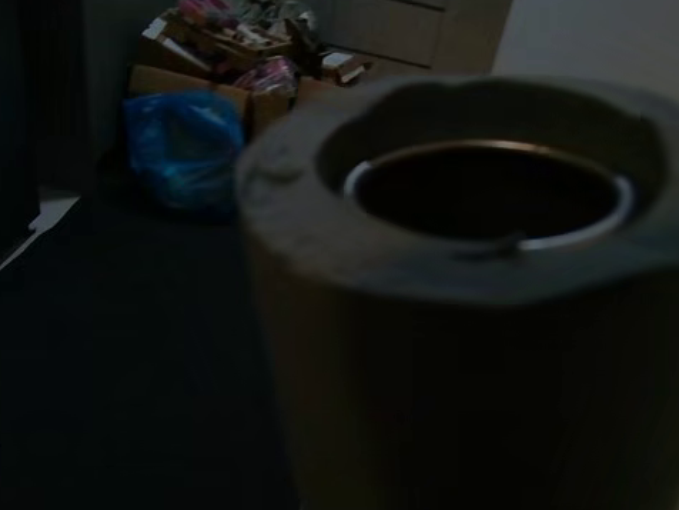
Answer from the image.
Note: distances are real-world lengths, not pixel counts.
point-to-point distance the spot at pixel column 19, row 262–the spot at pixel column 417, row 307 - 55 inches.
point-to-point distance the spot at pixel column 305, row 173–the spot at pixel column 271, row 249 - 1 inch.
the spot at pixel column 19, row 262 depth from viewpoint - 50 inches.
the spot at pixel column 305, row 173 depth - 4 inches.
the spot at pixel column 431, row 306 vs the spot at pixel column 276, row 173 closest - The spot at pixel column 431, row 306.
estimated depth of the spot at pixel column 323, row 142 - 4 inches.
